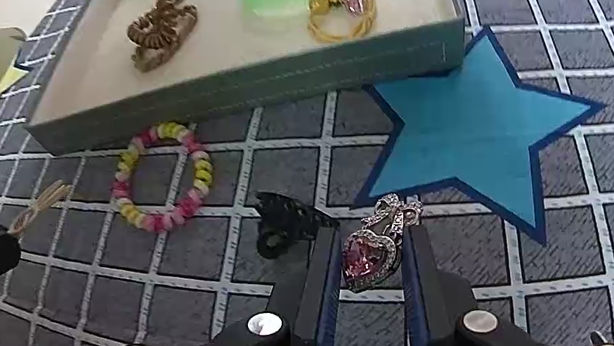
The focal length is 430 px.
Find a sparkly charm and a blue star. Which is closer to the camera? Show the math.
Sparkly charm: at (373, 254), depth ~ 12.1 cm
Blue star: at (471, 130), depth ~ 21.3 cm
Comparison: 12.1 < 21.3
Closer: sparkly charm
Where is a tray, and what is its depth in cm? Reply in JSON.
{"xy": [84, 117], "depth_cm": 22.5}
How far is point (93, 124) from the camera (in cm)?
23.1
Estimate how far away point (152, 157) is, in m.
0.236
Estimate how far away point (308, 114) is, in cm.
23.5
